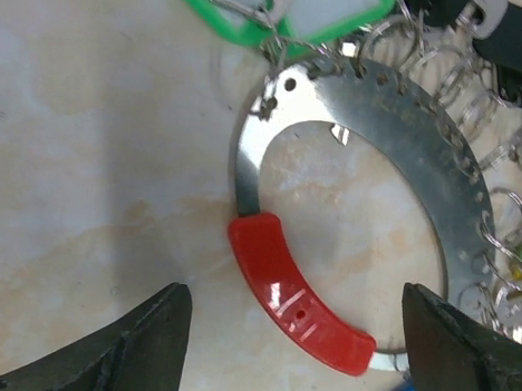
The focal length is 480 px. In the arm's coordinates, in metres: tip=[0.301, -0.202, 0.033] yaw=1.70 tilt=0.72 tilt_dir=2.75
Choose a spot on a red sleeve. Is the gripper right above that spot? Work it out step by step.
Red sleeve: at (297, 308)
Spot straight below the gripper: (278, 280)
Gap right in the picture ≈ 0.008 m
Gap up in the picture ≈ -0.011 m
Picture right, in the arm's axes = (cos(yaw), sin(yaw)) = (cos(1.70), sin(1.70)) = (-0.129, 0.992)
Picture up, in the arm's axes = (-sin(yaw), cos(yaw)) = (-0.992, -0.129)
Move = gap right * picture right + gap up * picture up = 0.008 * (-0.129, 0.992) + (-0.011) * (-0.992, -0.129) = (0.010, 0.009) m
Goal = tip + move = (0.301, -0.202) + (0.010, 0.009) = (0.311, -0.193) m
Distance to move = sqrt(0.010^2 + 0.009^2) = 0.013 m
Lined up (within 0.02 m)? 0.013 < 0.02, so yes
